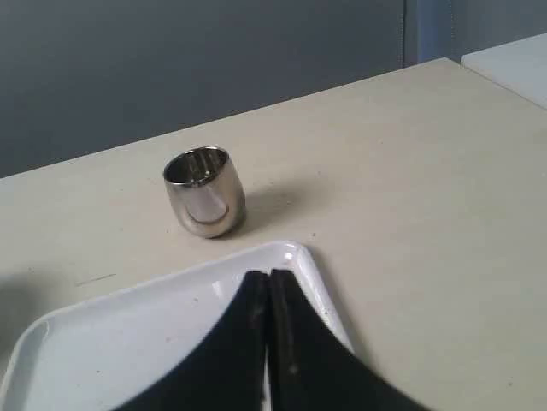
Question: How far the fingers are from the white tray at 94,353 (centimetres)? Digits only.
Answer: 28.1

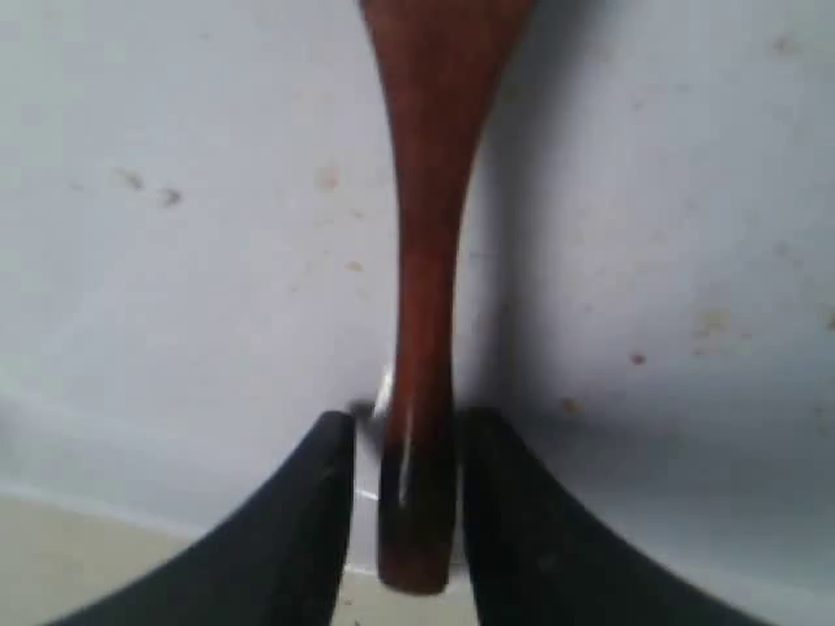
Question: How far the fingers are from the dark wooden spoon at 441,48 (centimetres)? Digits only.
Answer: 7.5

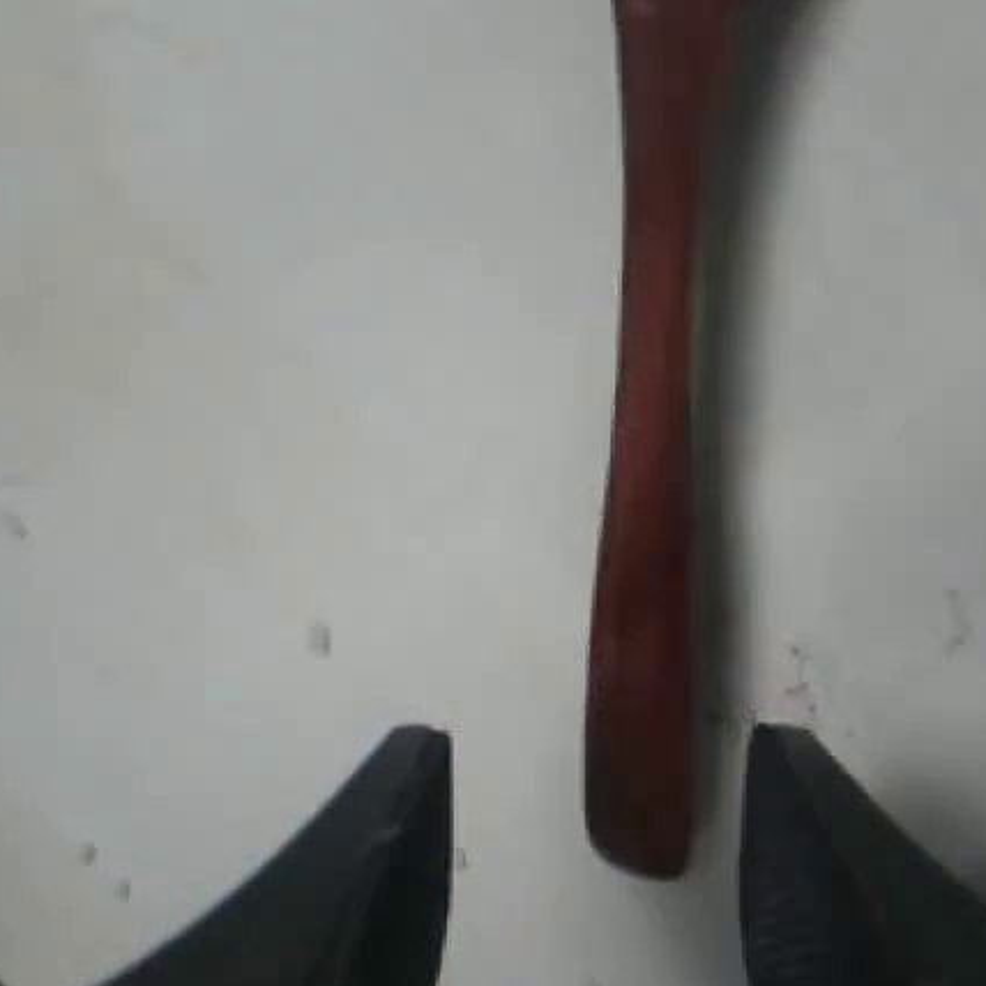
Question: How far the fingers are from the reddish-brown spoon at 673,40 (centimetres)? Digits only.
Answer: 7.9

